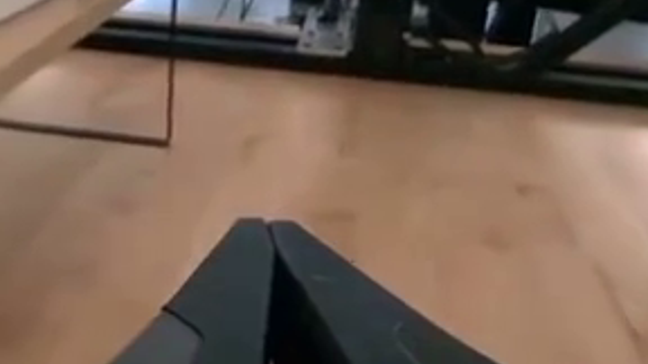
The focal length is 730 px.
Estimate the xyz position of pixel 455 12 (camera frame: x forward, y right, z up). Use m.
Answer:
(1.125, 0.191, 0.255)

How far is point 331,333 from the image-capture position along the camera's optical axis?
0.07 m

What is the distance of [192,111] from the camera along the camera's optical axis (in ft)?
2.07

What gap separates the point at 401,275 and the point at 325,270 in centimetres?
35.3

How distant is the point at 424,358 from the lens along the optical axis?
0.07 m

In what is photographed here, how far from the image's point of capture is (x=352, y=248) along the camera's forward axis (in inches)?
17.93

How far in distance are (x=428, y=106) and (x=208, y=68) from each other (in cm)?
22.3

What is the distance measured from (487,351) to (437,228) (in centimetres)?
12.2

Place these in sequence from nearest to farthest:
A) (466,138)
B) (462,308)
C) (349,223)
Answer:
(462,308), (349,223), (466,138)

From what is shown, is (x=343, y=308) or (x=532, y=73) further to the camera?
(x=532, y=73)

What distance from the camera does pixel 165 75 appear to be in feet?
2.32

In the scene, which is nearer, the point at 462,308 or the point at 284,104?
the point at 462,308

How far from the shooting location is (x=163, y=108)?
62.9cm

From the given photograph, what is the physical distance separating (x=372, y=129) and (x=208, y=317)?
1.861 feet

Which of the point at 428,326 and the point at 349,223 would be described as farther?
the point at 349,223

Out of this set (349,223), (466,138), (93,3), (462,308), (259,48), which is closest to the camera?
(93,3)

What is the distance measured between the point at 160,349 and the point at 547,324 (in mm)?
373

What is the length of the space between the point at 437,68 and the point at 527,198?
252 mm

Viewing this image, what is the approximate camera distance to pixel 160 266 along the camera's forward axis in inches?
16.13

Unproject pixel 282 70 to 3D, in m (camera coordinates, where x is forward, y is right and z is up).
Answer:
(0.753, -0.045, 0.116)

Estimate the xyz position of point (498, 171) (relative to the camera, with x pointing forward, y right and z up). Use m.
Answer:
(0.582, 0.128, 0.009)

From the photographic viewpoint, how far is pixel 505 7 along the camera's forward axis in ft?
3.64

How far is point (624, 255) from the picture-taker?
0.49 m
